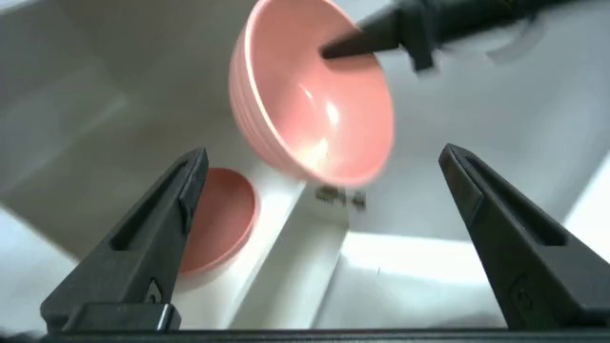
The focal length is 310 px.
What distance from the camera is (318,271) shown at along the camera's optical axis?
2.149 ft

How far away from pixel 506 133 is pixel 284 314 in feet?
1.606

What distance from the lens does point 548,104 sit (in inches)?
16.13

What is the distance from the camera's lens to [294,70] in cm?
28.1

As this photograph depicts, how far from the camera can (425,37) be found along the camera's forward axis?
226 mm

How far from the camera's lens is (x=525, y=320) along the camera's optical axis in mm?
83

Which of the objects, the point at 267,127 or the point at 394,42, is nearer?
the point at 267,127

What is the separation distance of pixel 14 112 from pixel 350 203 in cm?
59.6

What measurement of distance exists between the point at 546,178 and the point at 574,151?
0.056 metres

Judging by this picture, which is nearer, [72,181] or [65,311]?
[65,311]

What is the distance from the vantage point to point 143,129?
629mm

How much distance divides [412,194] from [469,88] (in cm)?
21.7

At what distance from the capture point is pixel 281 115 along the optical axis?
0.275 metres

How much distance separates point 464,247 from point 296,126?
677mm

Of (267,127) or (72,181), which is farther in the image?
(72,181)

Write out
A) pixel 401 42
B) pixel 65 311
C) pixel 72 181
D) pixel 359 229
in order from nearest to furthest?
pixel 65 311, pixel 401 42, pixel 72 181, pixel 359 229

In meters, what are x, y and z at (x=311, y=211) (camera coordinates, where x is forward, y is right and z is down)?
(0.669, 0.013, 0.076)

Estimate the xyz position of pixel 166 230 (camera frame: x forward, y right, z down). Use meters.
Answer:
(0.090, -0.040, 0.016)

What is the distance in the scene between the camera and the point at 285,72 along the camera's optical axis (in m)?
0.277

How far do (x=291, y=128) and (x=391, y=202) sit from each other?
37.1 centimetres

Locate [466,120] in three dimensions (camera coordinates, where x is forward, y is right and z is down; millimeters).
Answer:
(448, 234, -80)

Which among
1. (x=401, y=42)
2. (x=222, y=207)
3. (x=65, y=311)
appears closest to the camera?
(x=65, y=311)

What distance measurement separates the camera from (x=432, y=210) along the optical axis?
0.583 meters
